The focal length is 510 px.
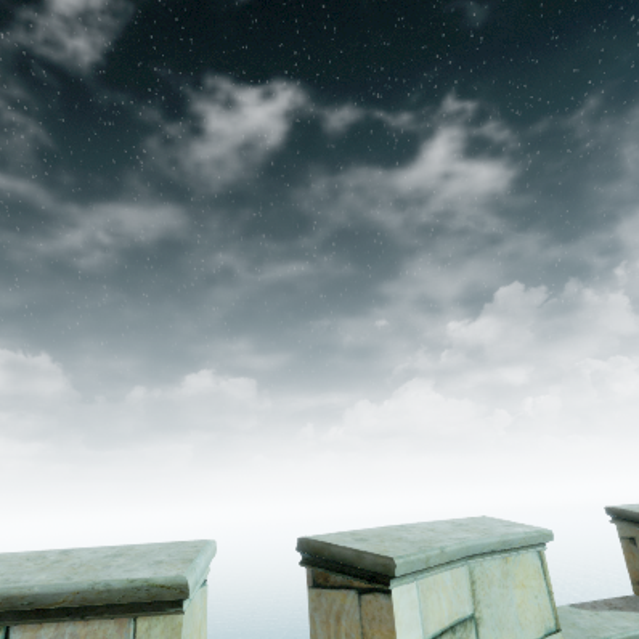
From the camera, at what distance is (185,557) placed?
8.15ft

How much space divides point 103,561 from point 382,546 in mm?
1532

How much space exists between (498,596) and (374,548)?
1332 mm

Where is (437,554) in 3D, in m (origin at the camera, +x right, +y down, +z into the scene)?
(0.69, 1.41, 3.12)

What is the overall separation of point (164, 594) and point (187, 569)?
0.48ft

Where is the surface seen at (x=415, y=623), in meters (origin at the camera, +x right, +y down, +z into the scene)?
(0.51, 1.67, 2.86)

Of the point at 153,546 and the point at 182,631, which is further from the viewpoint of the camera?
the point at 153,546

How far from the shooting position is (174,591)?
2.18 meters

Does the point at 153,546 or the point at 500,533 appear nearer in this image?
the point at 153,546

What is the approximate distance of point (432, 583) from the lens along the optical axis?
3.13 metres

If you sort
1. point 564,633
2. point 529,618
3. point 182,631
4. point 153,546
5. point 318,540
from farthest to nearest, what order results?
point 564,633 → point 529,618 → point 318,540 → point 153,546 → point 182,631

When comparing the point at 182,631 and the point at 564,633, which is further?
the point at 564,633

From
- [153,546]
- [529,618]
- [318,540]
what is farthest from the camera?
[529,618]

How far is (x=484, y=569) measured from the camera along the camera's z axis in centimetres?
368

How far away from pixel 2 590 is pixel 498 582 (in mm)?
3131

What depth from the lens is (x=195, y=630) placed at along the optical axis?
7.93 feet

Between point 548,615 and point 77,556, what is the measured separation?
3.41m

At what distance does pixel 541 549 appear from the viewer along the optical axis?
13.8ft

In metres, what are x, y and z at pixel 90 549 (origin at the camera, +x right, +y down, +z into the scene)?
(-1.23, 1.25, 2.74)

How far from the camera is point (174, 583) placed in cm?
219

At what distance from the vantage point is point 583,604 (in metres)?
4.86

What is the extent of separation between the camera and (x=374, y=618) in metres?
2.78

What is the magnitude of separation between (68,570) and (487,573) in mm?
2749
